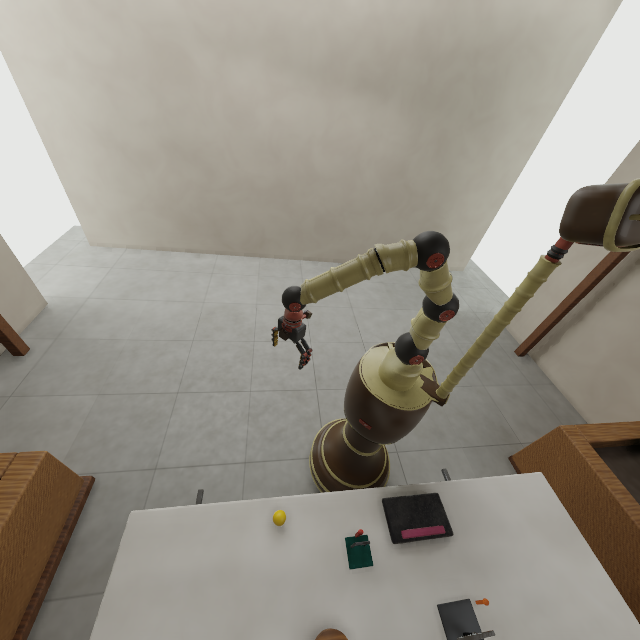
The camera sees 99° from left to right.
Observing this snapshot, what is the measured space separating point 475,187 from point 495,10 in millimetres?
1533

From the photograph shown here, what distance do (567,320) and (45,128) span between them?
17.496ft

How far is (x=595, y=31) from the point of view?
100.06 inches

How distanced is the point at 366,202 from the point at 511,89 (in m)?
1.745

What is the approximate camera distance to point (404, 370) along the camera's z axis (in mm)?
1055

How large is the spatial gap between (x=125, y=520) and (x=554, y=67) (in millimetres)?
5107

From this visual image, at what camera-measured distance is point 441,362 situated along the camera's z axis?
2787mm

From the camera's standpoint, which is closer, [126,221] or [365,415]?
[365,415]

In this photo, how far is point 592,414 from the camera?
2.463 m

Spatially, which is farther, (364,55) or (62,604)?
(364,55)

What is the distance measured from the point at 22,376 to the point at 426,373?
2.830 meters

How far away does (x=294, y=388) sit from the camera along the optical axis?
2.307 meters

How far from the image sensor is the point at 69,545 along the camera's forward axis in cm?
141.9

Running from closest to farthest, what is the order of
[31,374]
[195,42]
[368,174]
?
1. [31,374]
2. [195,42]
3. [368,174]

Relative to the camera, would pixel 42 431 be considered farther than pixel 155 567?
Yes

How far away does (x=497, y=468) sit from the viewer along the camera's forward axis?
206.1 centimetres

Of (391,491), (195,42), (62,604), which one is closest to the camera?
(391,491)

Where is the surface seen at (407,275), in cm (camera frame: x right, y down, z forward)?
(127.8, -65.0, 397.3)

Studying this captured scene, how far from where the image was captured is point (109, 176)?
287.3 cm

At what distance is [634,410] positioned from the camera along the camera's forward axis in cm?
218.3

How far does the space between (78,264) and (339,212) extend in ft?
10.096

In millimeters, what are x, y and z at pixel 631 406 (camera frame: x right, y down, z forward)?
(2521, 700, 2202)

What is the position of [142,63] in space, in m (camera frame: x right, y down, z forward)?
(-1.523, -2.201, 2.334)
